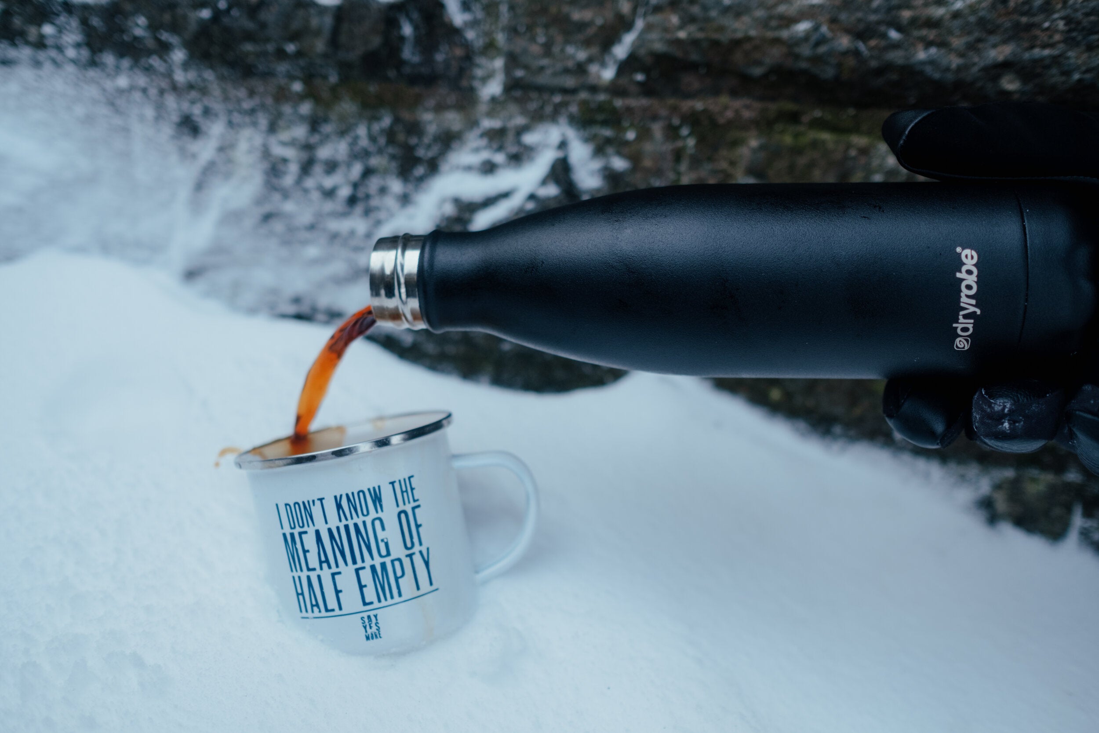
[request] Distance from camera to the mug's stainless steel rim: does it exceed 0.5m? Yes or no?
[reply] no
[request] How far is the black insulated bottle from where the picture was taken?
[reply] about 0.303m
[request] Is the spot at (53,387) nearer the camera than the white enamel mug, or is it the reverse?
[reply] the white enamel mug
[request] Give me the depth of the mug handle.
[reply] about 0.372m
[request] From the camera's viewpoint, is the spot at (1038,286) closer in than the spot at (345,128)? Yes or no?
[reply] yes
[request] How far into the scene is the spot at (604,469), counting from the camera?
[reply] about 0.443m
[request] How far is it from the black insulated bottle at pixel (766,277) over to the mug handle at pixel (528,518)?
[reply] about 0.144m
